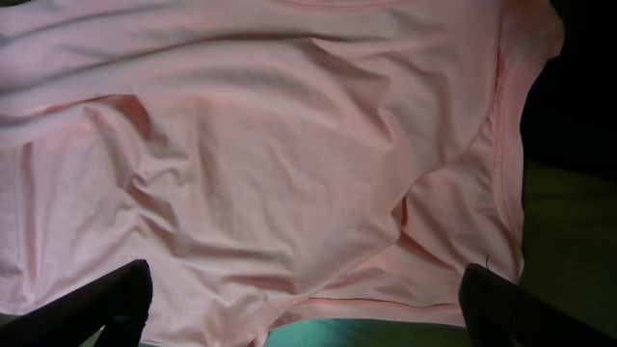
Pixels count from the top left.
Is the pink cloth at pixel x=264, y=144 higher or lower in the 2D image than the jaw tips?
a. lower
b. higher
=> b.
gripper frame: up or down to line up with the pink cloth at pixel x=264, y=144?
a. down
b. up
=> a.
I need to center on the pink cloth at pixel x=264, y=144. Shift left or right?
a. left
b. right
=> a.
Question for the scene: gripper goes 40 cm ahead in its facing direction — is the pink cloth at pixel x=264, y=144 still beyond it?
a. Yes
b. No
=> b.
